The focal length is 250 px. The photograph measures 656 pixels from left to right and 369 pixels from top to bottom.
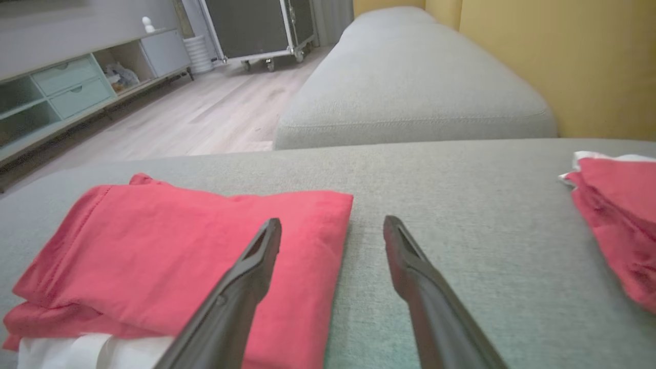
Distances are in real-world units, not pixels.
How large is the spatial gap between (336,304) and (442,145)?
0.846 feet

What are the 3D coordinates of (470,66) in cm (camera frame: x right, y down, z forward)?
(33.3, -32.3, 58.1)

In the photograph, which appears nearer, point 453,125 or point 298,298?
point 298,298

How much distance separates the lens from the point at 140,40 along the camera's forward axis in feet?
6.58

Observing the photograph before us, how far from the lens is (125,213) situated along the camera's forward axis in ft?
0.60

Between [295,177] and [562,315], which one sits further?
[295,177]

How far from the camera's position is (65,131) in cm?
192.5

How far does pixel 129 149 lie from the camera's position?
1444 millimetres

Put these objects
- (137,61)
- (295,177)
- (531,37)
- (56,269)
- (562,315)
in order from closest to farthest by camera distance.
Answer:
(562,315) < (56,269) < (295,177) < (531,37) < (137,61)

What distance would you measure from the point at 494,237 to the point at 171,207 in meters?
0.23

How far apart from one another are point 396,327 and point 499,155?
0.24m

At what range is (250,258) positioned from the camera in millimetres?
87

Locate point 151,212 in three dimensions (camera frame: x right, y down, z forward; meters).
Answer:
(-0.128, 0.006, 0.179)

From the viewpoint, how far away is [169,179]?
32.9cm

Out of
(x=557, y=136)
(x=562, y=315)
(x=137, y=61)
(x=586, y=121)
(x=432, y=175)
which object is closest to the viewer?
(x=562, y=315)

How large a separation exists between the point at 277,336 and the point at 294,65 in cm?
275.9

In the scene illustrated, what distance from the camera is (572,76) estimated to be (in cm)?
43.0

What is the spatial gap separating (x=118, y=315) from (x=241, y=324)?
0.417 feet

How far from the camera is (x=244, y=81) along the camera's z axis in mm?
2265

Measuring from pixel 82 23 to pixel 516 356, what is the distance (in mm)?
3062

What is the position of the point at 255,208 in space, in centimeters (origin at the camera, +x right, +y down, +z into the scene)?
(-5.3, 0.3, 18.4)

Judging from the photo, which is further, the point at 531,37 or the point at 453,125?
the point at 531,37

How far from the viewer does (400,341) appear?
0.14 meters
